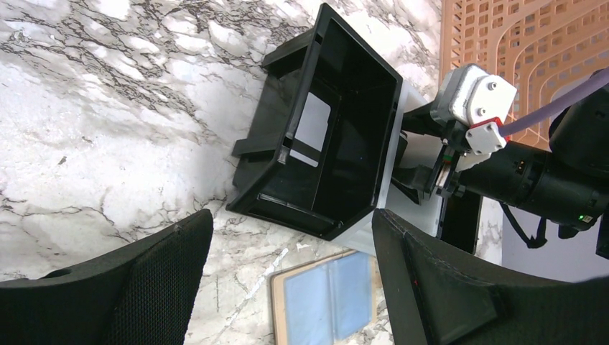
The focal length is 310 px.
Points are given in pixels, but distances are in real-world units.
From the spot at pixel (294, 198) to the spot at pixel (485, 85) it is 197 mm.
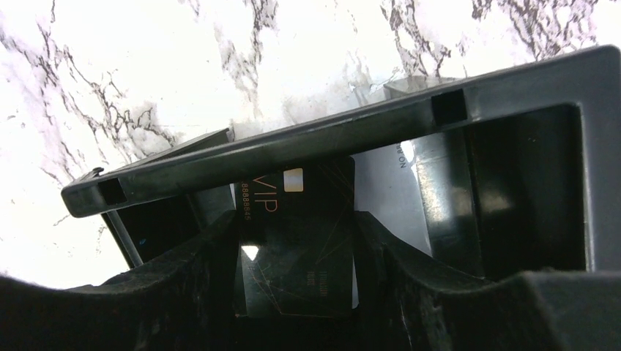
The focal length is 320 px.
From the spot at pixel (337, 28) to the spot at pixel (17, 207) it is 213 mm.
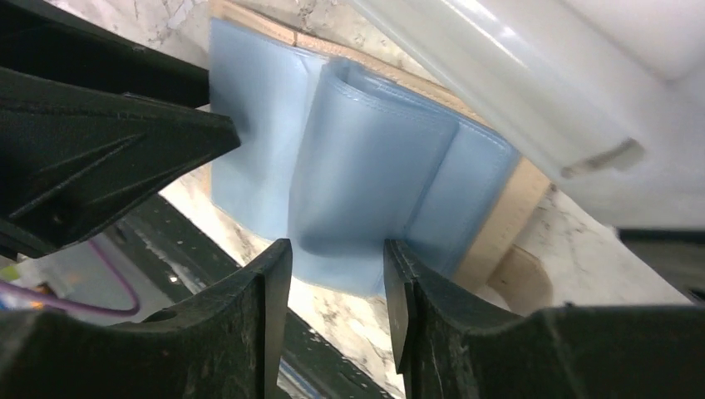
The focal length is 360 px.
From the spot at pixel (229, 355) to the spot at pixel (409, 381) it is 52 mm.
